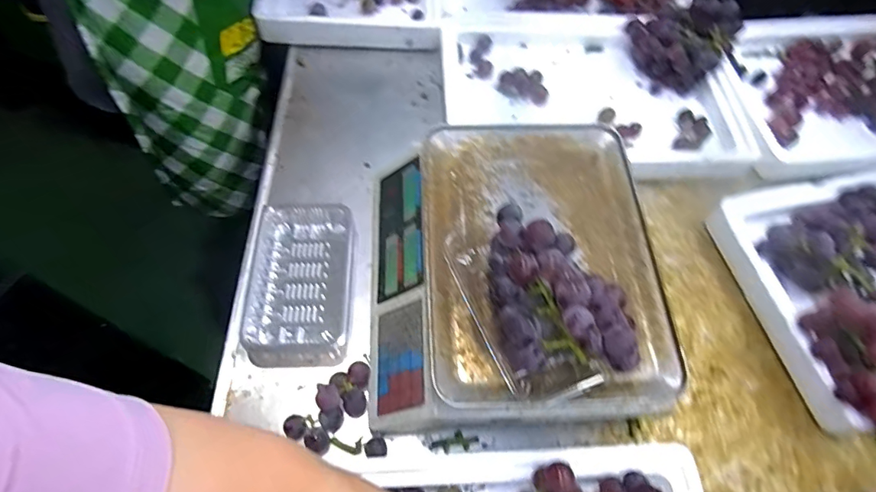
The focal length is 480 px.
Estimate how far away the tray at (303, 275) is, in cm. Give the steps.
Opposite edges: (299, 204), (294, 367)
Actual size: about 19.6 cm
Apparent size = sqrt((299 - 294)^2 + (367 - 204)^2) = 163 px
Depth = focal length * actual size / apparent size = 480 * 19.6 / 163 = 57.7 cm
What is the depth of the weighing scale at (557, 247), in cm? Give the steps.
Opposite edges: (373, 364), (685, 364)
Actual size: about 35.5 cm
Apparent size = 685 - 373 = 312 px
Depth = focal length * actual size / apparent size = 480 * 35.5 / 312 = 54.6 cm
